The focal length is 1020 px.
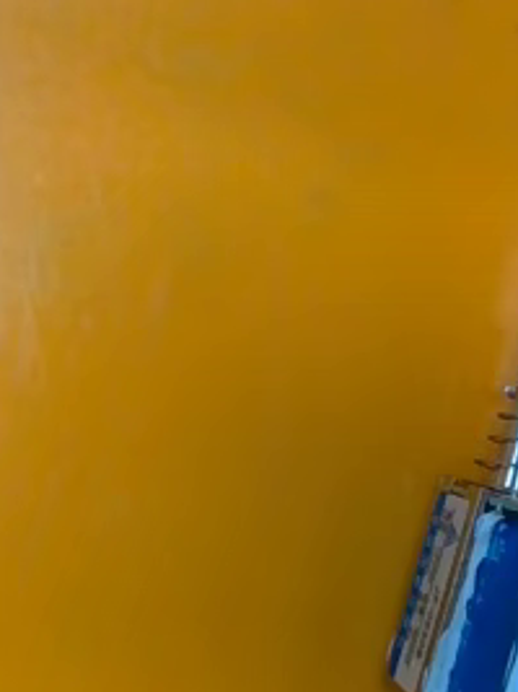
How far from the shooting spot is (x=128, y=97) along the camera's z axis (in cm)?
12.5

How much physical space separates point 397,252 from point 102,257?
0.125 feet

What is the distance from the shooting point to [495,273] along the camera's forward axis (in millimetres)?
139

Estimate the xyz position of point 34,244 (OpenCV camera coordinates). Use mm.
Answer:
(-26, -12, 123)

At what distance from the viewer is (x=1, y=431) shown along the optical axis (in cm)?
12.2

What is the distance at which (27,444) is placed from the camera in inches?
4.84

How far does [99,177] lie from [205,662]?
62 mm

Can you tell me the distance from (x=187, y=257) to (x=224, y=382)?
0.052ft

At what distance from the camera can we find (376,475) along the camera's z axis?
0.135 meters

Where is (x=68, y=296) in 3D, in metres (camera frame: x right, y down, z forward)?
(-0.023, -0.006, 0.124)

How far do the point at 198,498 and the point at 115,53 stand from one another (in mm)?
54

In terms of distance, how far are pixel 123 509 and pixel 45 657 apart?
0.021m

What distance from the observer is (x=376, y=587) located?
0.135 m

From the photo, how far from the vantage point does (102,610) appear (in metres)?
0.126

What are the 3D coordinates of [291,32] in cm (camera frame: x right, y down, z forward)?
(0.4, -3.8, 13.1)

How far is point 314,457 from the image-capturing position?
133 mm

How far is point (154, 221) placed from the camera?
12.7 centimetres
